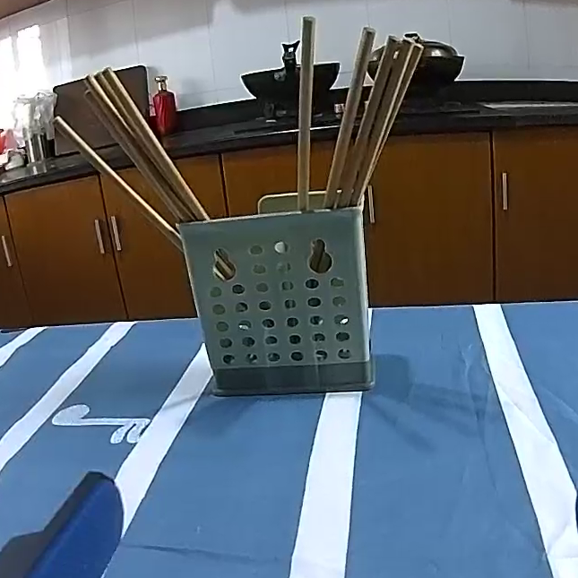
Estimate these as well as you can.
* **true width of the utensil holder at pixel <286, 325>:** 12.7cm
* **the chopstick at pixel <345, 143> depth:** 32.5cm
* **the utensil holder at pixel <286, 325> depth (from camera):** 40.4cm
